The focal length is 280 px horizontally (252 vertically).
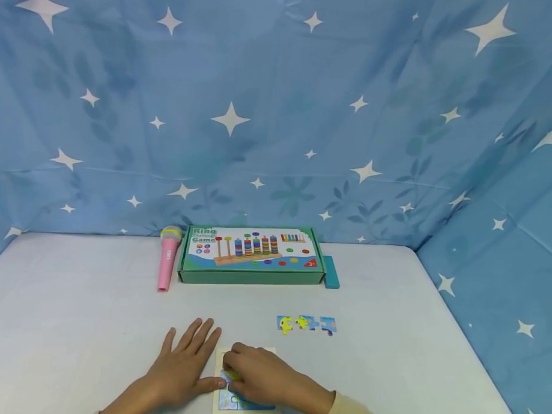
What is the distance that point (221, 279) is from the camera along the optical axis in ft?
1.946

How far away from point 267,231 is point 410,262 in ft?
1.209

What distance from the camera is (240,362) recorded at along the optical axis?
0.430 m

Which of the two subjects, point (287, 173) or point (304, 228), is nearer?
point (287, 173)

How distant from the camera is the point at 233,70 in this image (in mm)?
406

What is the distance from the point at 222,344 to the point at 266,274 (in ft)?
0.572

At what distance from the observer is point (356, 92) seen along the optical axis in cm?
47.0

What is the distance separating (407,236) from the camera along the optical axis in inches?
29.62

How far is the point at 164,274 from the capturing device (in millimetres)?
594

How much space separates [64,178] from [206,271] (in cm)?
36.7

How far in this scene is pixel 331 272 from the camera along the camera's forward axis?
66.1 centimetres

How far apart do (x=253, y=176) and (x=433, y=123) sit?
0.336 metres

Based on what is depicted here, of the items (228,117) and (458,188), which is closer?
(228,117)

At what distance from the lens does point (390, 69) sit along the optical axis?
44.9 cm

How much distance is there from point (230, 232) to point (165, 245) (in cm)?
15.4

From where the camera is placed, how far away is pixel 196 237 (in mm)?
648

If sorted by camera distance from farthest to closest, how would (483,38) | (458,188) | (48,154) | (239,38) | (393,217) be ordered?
(393,217)
(458,188)
(48,154)
(483,38)
(239,38)

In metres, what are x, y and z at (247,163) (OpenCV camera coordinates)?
(-0.057, -0.095, 0.553)

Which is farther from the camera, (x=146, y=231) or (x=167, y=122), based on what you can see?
(x=146, y=231)

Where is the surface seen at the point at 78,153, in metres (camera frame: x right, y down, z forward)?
(-0.380, -0.114, 0.512)

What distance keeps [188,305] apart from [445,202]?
59.7 cm

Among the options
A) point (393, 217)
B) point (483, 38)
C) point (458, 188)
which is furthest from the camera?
point (393, 217)

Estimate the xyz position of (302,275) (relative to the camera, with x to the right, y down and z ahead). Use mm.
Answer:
(57, 169, 637)
